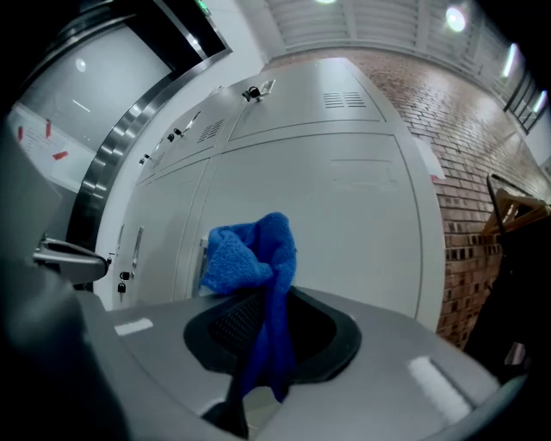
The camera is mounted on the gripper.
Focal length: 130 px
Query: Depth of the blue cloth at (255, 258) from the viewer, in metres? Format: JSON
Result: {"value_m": 0.096}
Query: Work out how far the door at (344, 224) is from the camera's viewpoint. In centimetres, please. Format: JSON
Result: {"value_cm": 10.9}
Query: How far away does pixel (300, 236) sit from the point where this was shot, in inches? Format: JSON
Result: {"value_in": 4.7}
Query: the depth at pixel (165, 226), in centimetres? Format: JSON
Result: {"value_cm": 20.3}
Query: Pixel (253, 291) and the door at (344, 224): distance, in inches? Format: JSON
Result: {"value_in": 3.7}
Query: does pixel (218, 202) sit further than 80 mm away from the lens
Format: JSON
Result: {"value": true}
